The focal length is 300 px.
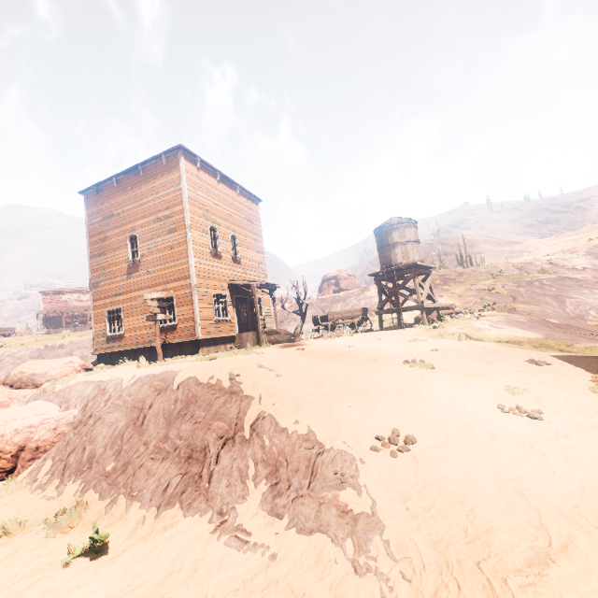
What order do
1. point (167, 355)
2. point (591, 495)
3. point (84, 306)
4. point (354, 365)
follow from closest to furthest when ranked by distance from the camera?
point (591, 495), point (354, 365), point (167, 355), point (84, 306)

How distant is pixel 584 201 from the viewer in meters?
69.3

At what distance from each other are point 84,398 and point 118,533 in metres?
5.99

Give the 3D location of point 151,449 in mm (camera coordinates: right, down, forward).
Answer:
(-3245, 3328, 6594)

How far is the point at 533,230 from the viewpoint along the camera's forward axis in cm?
6906

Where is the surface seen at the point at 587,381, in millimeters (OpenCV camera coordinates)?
(7423, 2129, 7699)

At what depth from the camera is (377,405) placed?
21.6 ft

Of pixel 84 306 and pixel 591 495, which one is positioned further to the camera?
pixel 84 306

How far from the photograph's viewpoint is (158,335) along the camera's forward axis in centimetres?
1348

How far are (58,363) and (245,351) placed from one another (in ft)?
29.9

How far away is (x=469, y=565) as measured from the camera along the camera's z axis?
301 cm

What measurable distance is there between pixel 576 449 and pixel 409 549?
3.50m

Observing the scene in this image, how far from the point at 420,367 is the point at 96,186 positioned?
2078 centimetres

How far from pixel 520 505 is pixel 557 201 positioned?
312 ft

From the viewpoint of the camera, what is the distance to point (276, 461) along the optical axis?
525 cm

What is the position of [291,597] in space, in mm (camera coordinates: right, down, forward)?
(-79, 3381, 3387)

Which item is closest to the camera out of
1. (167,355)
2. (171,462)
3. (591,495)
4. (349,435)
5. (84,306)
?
(591,495)

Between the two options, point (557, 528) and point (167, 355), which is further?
point (167, 355)

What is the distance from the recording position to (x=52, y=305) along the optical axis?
47062 mm

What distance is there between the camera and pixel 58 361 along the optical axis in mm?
13750

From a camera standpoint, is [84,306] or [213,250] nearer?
[213,250]

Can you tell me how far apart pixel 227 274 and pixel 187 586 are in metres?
15.5

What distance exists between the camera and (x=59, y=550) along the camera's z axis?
484 cm
